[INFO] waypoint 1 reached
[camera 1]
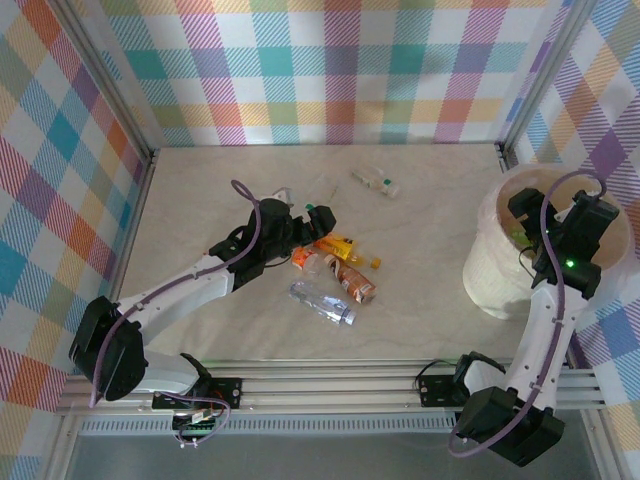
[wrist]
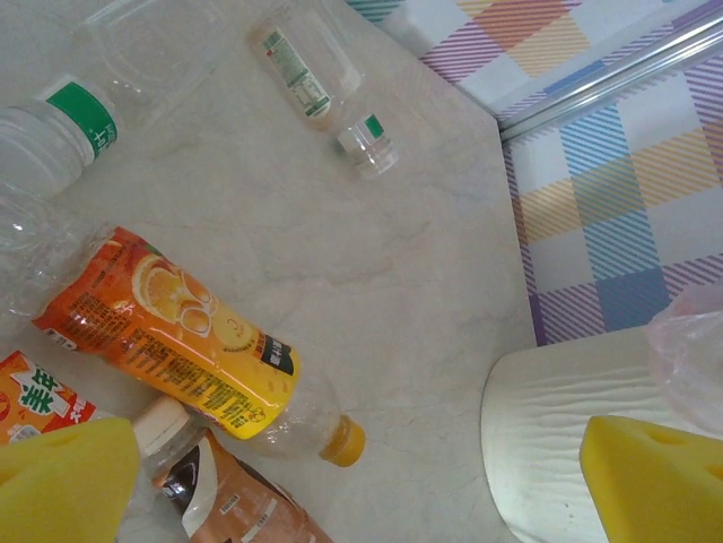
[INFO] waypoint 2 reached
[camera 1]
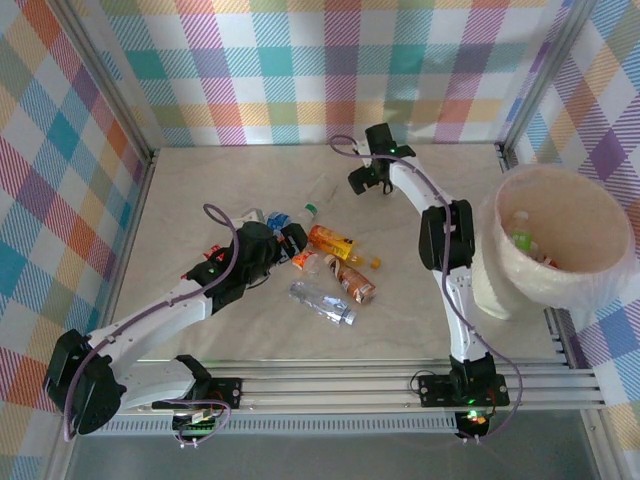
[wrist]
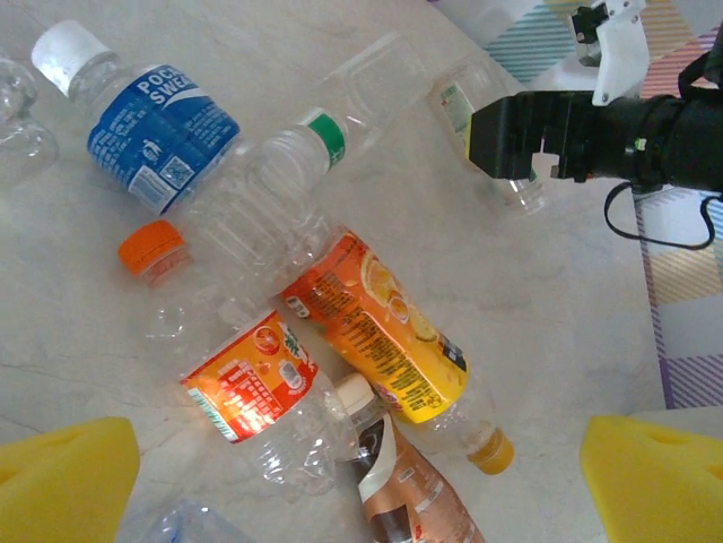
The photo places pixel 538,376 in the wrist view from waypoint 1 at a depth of 46 centimetres.
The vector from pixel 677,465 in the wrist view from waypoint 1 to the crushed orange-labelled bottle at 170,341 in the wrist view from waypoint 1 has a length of 20 centimetres.
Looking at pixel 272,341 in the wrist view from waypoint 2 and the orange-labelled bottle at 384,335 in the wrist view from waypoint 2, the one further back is the orange-labelled bottle at 384,335 in the wrist view from waypoint 2.
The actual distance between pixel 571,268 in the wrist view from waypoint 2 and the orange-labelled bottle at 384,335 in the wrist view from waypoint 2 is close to 37 centimetres.
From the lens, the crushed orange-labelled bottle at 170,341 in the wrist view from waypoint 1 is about 21 centimetres away.
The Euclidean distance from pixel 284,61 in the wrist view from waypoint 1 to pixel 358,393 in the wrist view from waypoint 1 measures 28 centimetres.
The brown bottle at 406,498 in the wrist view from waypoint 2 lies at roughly 25 centimetres from the camera.
